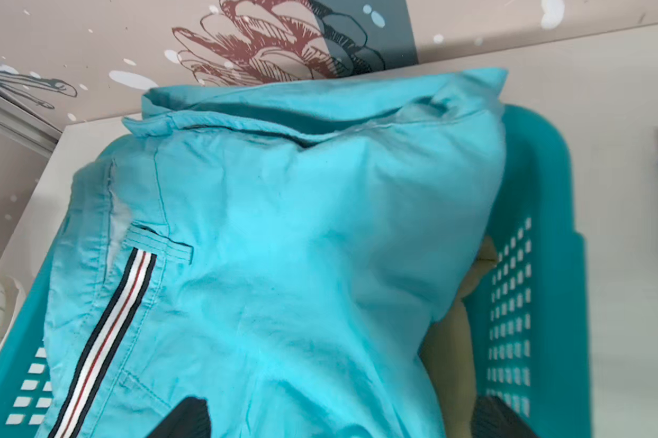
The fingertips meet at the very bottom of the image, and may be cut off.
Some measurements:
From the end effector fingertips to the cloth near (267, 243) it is 114 mm.
